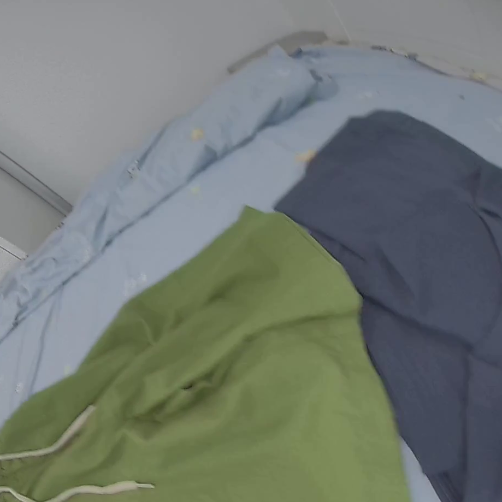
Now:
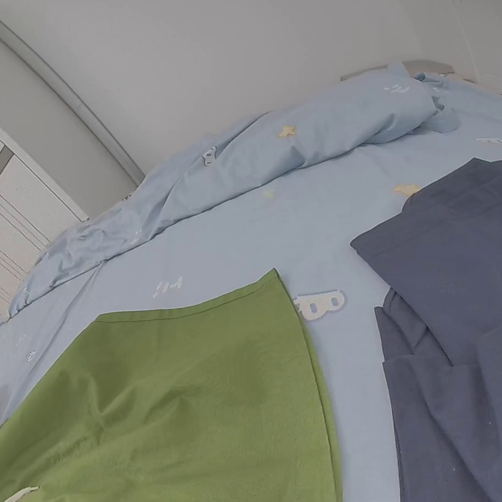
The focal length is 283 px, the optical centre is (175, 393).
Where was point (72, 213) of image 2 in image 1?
[11, 254]
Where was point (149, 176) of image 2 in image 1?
[80, 200]
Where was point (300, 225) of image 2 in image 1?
[229, 205]
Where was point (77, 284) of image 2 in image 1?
[42, 312]
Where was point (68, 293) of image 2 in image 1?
[35, 322]
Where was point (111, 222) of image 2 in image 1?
[59, 249]
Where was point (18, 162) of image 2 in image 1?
out of view
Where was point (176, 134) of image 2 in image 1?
[88, 157]
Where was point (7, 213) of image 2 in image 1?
out of view
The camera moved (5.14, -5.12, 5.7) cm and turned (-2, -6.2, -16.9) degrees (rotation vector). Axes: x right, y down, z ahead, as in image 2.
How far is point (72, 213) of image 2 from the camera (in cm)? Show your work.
Same point in image 1: (11, 254)
Lens distortion: too large to triangulate
Depth ~ 117.3 cm
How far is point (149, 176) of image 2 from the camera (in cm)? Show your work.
Same point in image 1: (80, 200)
Lens distortion: too large to triangulate
Depth ~ 67.8 cm
